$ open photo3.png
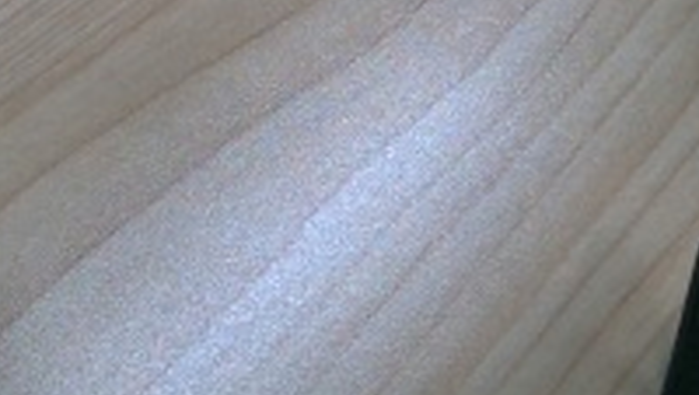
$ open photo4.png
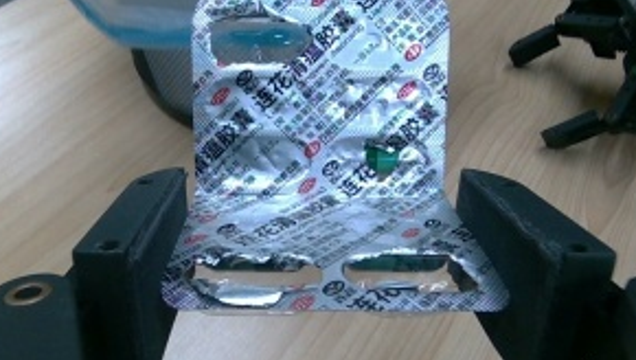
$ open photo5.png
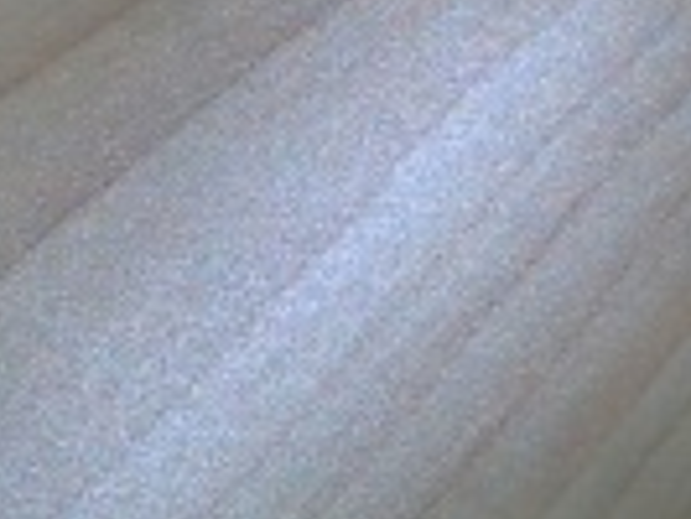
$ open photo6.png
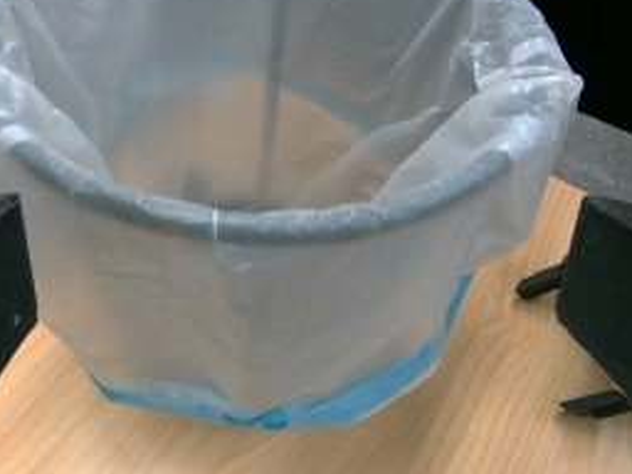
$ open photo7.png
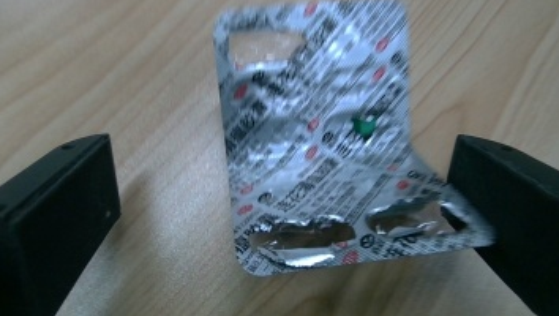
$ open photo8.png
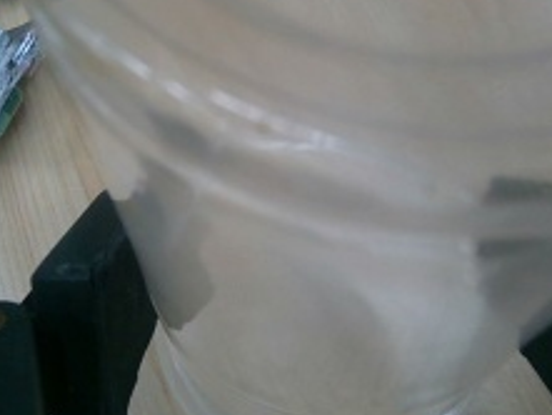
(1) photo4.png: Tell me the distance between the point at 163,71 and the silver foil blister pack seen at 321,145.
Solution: Somewhere around 9.4in.
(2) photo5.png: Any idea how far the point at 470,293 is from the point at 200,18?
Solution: It comes to 1.5in.
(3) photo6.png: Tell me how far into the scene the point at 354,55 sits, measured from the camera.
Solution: It's roughly 13.2in from the lens.
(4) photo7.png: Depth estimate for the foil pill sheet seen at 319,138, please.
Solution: Depth: 4.2in.
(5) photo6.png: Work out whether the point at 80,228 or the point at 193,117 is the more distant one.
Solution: It would be the point at 193,117.
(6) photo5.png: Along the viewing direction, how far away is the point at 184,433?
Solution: 3.8in, roughly.
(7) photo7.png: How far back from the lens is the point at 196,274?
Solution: Close to 3.8in.
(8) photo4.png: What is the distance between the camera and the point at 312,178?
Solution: I'd say 5.1in.
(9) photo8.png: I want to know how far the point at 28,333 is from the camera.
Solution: The depth is 2.5in.
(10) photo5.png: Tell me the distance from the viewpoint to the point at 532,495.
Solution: 3.8in from the camera.
